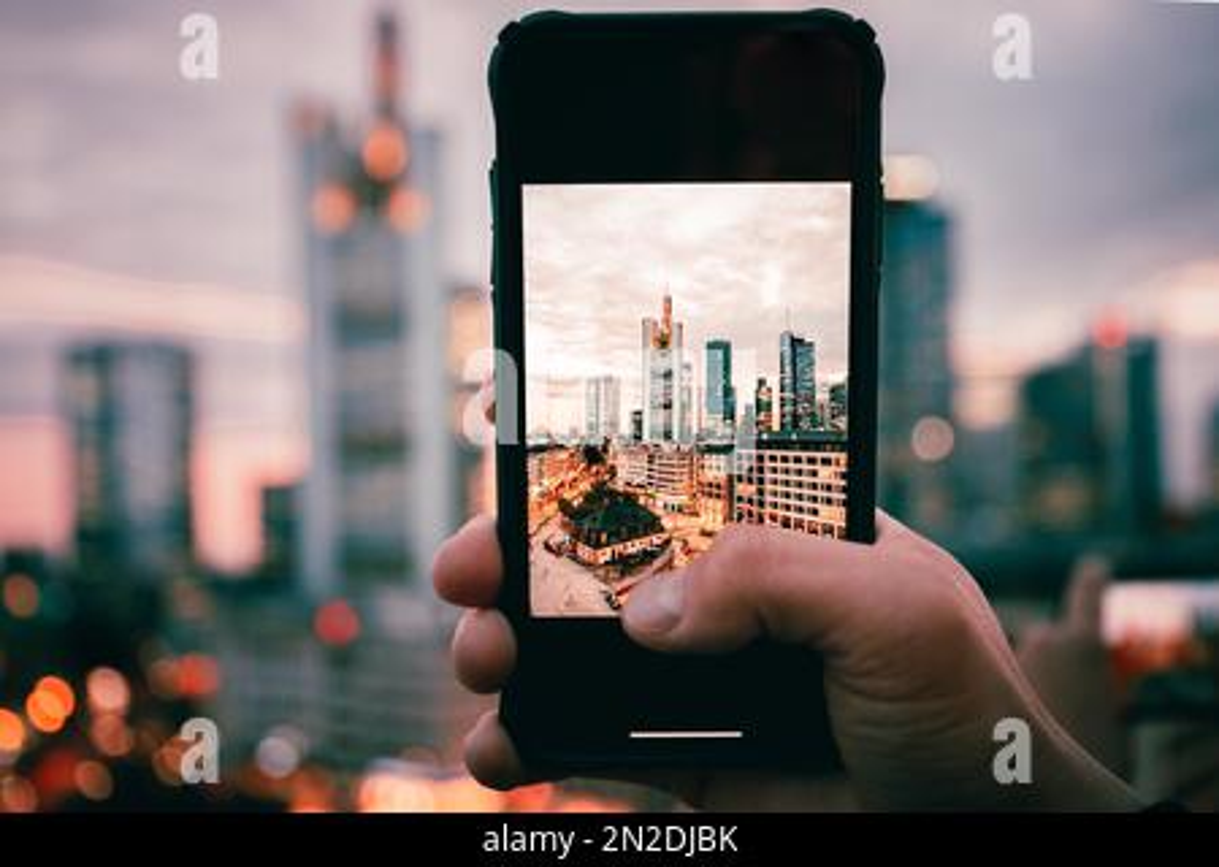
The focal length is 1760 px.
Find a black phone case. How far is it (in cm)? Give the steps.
Pixel: (516, 386)
Opposite edges: (640, 765), (705, 17)
Apparent size = √((705 - 640)² + (765 - 17)²) = 751 px
Real size ≈ 15.2 cm
Distance = focal length · real size / apparent size = 1760 · 15.2 / 751 = 35.6 cm
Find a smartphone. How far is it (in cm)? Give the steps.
Pixel: (675, 358)
Opposite edges: (643, 765), (702, 17)
Apparent size = √((702 - 643)² + (765 - 17)²) = 750 px
Real size ≈ 15.2 cm
Distance = focal length · real size / apparent size = 1760 · 15.2 / 750 = 35.7 cm
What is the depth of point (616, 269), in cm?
35.2
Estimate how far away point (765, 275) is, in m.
0.35
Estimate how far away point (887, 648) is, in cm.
36.3
